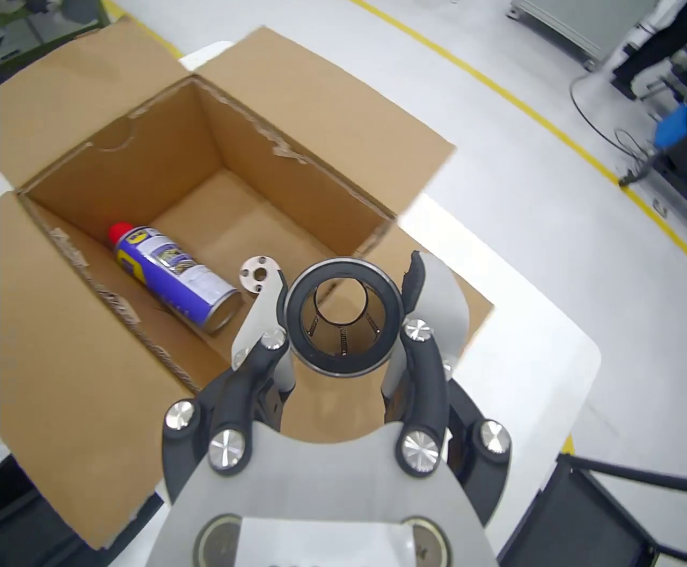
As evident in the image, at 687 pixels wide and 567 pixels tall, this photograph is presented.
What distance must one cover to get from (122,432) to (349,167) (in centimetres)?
29.8

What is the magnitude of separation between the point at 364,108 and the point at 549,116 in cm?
224.4

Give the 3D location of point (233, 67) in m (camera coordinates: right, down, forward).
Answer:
(-0.123, -0.253, 0.301)

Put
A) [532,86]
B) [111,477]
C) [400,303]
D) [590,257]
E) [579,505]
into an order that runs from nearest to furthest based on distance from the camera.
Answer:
1. [400,303]
2. [111,477]
3. [579,505]
4. [590,257]
5. [532,86]

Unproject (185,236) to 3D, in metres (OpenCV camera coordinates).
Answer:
(-0.228, -0.058, 0.389)

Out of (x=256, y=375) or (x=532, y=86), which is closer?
(x=256, y=375)

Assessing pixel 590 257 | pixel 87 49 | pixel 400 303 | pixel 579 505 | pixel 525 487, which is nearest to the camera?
pixel 400 303

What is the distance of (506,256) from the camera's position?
1.231 m

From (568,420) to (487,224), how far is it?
1.123m

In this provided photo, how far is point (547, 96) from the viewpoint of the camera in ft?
5.778

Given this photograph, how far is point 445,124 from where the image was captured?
59.58 inches

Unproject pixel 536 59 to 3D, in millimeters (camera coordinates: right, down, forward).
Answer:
(1711, -1808, 1935)

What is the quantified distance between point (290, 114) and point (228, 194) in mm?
191

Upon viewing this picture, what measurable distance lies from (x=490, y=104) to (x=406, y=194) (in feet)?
6.519

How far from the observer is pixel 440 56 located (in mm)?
1761

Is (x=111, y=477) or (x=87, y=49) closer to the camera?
(x=111, y=477)

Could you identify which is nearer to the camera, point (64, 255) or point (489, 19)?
point (64, 255)

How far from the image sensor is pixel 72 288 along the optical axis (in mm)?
203

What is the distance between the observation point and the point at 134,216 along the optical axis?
1.177 feet

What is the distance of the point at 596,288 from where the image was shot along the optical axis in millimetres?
1224

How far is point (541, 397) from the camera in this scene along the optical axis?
37.2cm

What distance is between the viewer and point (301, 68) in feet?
1.013

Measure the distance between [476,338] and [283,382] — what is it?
1.283ft
